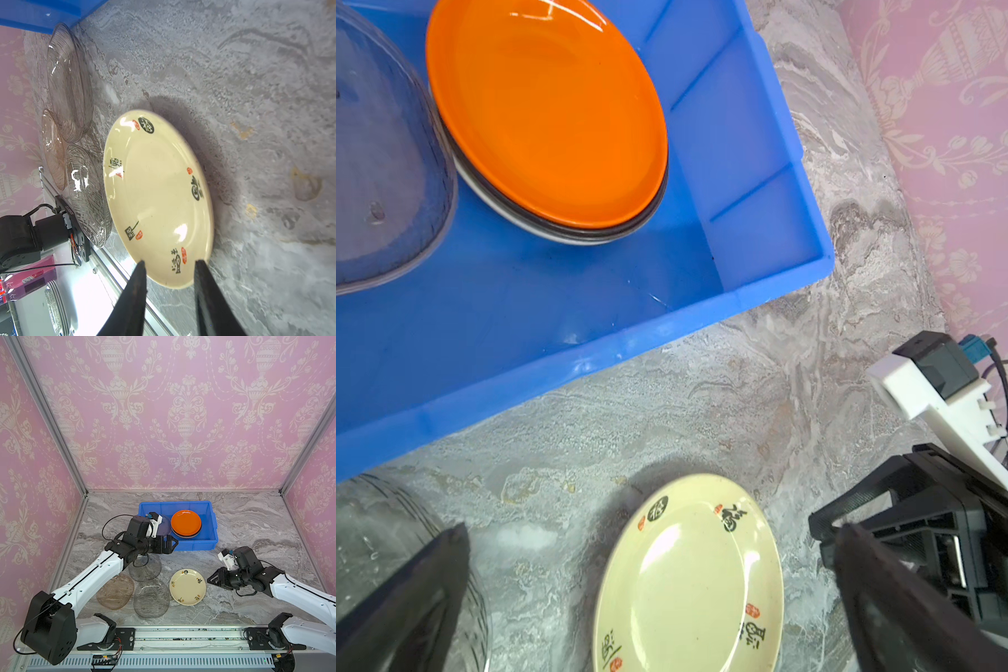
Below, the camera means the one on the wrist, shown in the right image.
What is the lateral distance, with direction, from the gripper tips to the orange plate at <548, 111>?
Answer:
2.5 inches left.
Tell me the sideways offset of the blue plastic bin at <789, 279> relative to the end effector.
Answer:
3.2 inches right.
Would the gripper still be short of the blue plastic bin at <789, 279> after advancing 10 inches in the direction it points?
Answer:
No.
up or down in the picture so the gripper points at the orange plate at <548, 111>
Answer:
Up.
What's the along-axis gap between the gripper tips and the orange plate at <548, 111>?
Answer:
8.1 inches.
